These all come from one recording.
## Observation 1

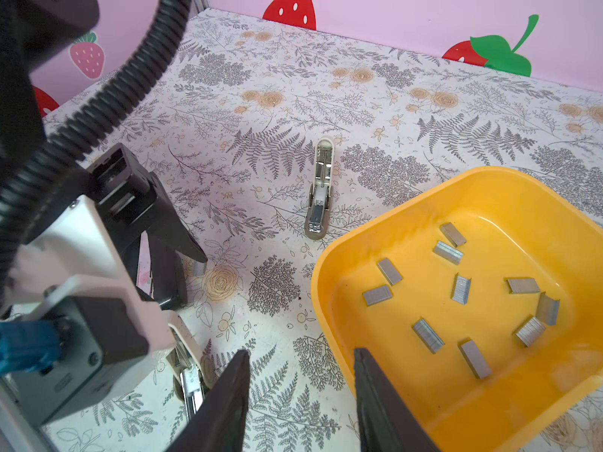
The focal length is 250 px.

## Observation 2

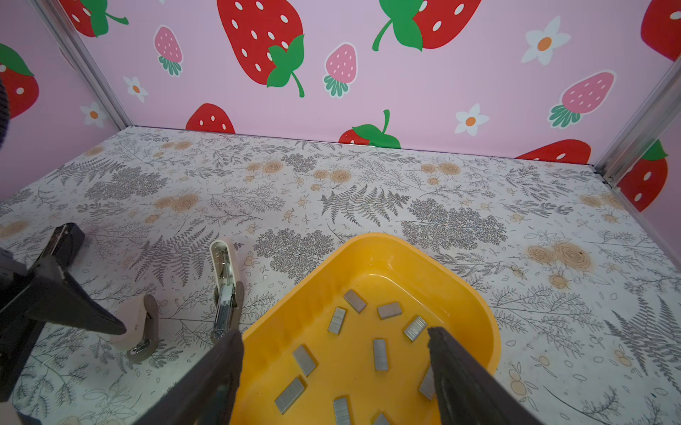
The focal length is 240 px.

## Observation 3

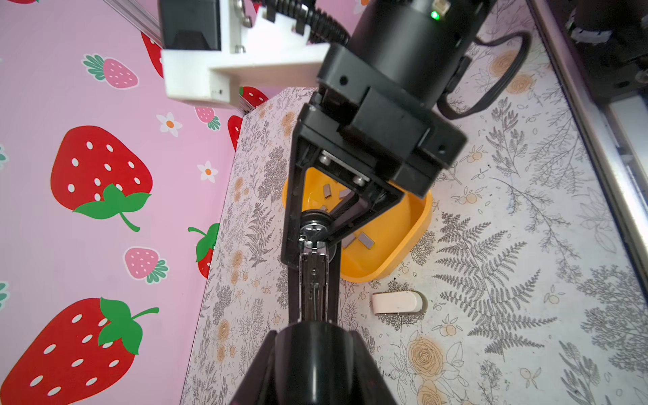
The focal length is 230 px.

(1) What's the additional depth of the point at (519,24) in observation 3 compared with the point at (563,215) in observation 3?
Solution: 87 millimeters
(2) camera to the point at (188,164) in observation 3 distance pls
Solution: 644 millimeters
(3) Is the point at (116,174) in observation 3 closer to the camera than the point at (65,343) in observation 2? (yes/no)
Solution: no
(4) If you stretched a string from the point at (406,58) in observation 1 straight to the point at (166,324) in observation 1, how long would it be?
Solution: 558 millimeters
